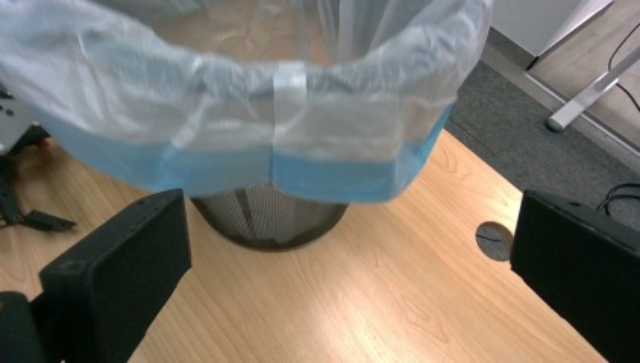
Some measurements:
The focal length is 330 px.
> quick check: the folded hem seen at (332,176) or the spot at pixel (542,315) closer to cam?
folded hem seen at (332,176)
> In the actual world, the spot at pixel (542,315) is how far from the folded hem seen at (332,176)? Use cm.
34.6
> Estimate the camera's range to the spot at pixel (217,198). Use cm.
25.4
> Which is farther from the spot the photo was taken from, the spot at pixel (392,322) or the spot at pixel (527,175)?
spot at pixel (527,175)
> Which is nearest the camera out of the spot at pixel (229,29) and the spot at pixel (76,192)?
spot at pixel (229,29)
